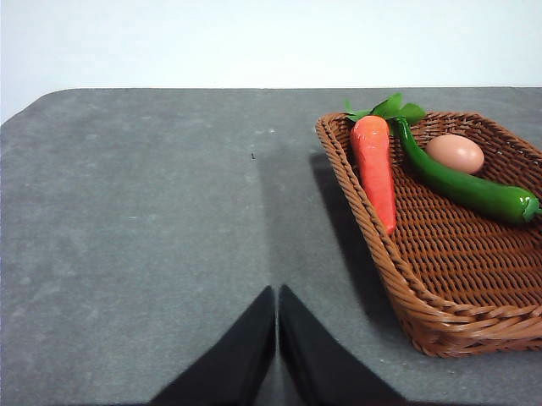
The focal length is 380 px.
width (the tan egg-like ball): 5.8cm
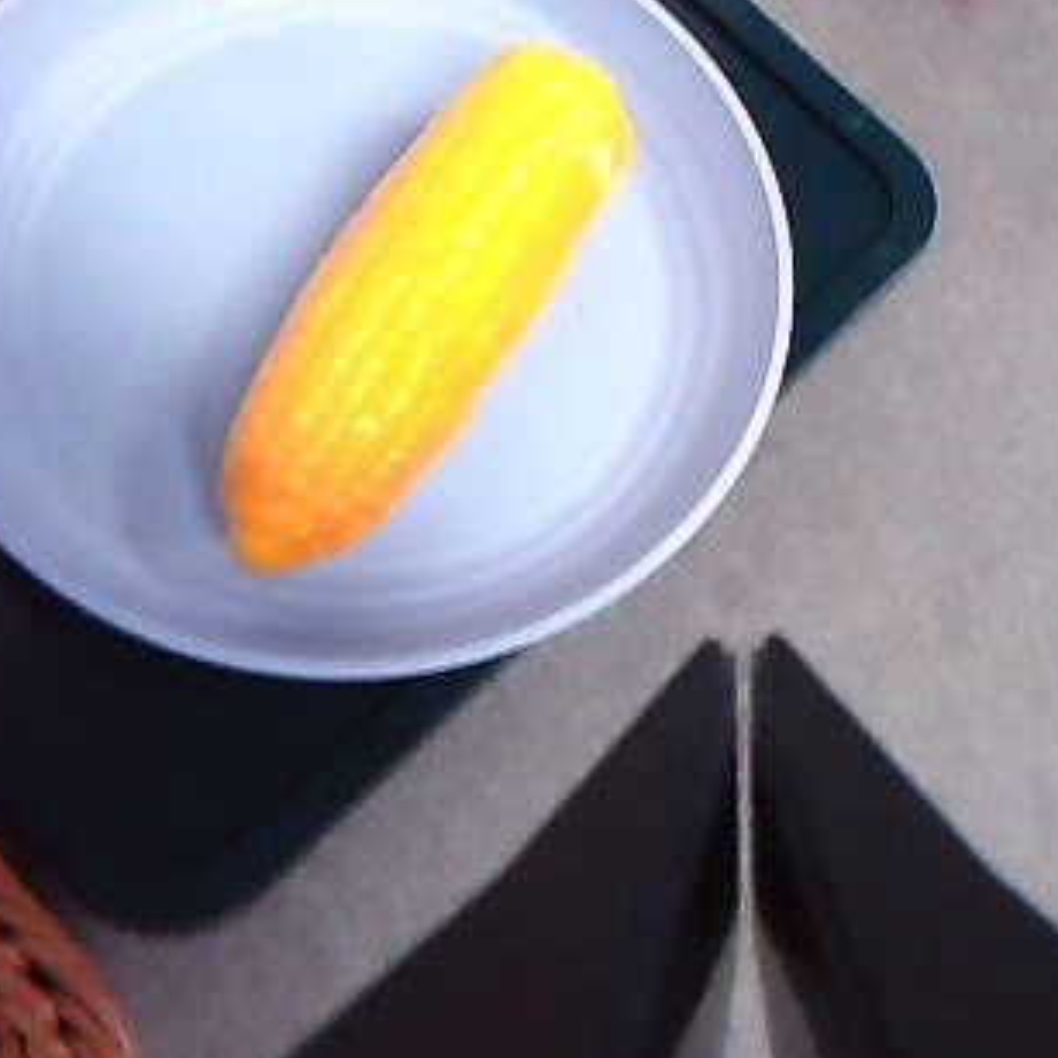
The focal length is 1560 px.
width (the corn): 4.6cm
